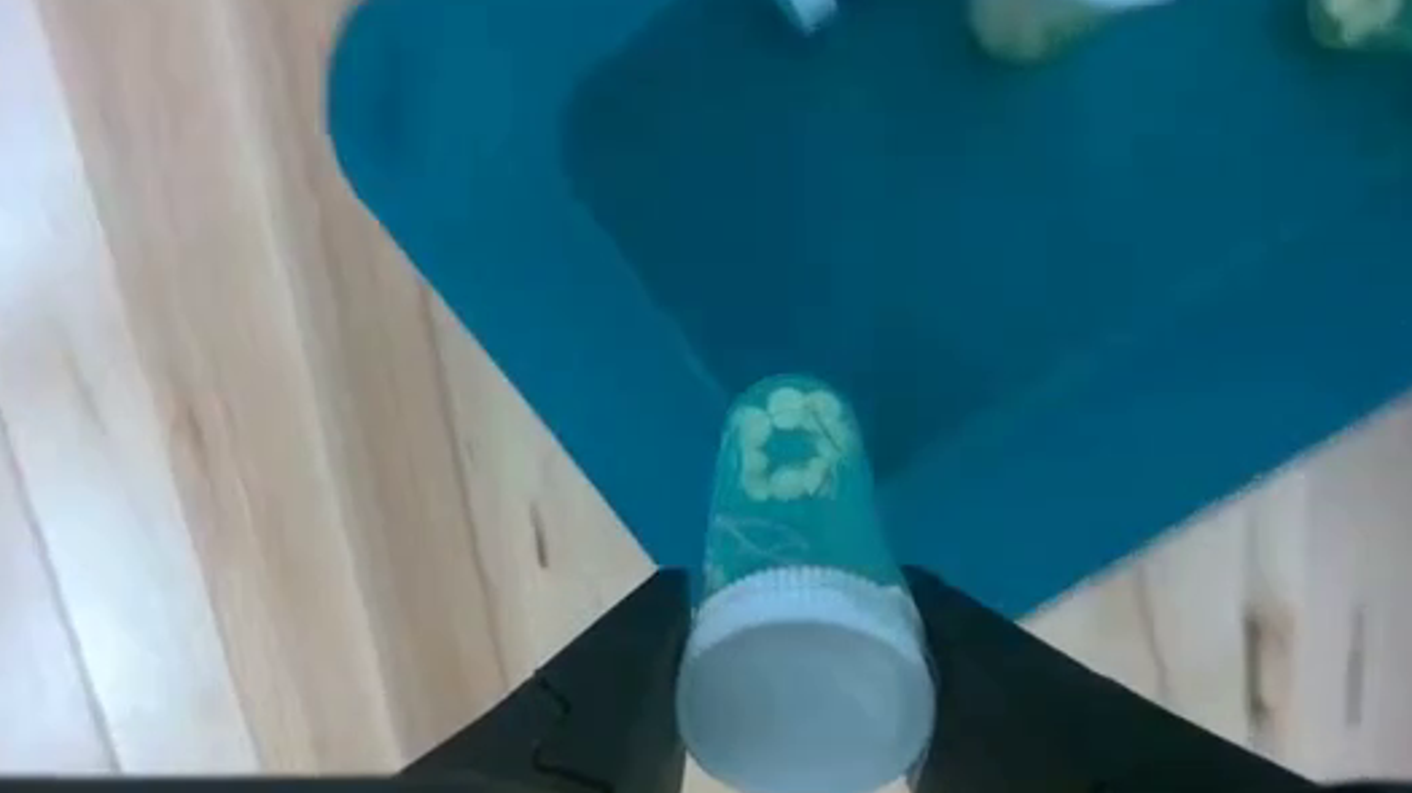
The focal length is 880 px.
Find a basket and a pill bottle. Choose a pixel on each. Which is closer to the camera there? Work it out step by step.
Basket: at (1106, 283), depth ≈ 17.6 cm
Pill bottle: at (789, 587), depth ≈ 8.2 cm
Compare the depths: 8.2 < 17.6
Closer to the camera: pill bottle
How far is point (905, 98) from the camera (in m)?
0.17
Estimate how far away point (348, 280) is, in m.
0.20
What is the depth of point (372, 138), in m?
0.13
